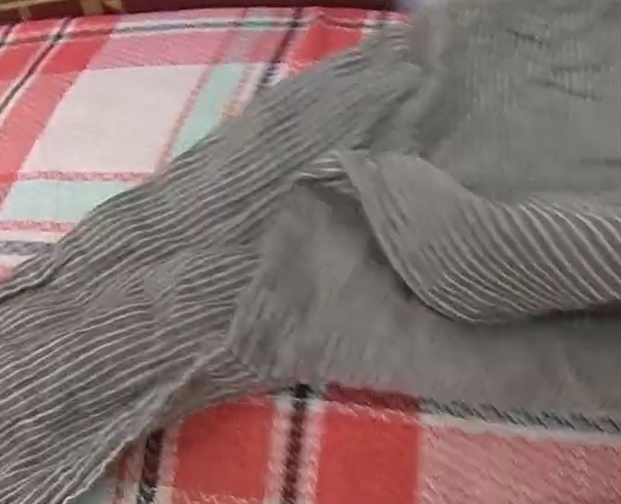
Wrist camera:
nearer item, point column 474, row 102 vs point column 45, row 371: point column 45, row 371
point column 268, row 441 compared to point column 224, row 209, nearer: point column 268, row 441
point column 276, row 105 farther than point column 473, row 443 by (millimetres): 75
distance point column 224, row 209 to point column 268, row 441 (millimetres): 87
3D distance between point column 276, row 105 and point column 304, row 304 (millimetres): 89
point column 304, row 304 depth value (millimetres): 208
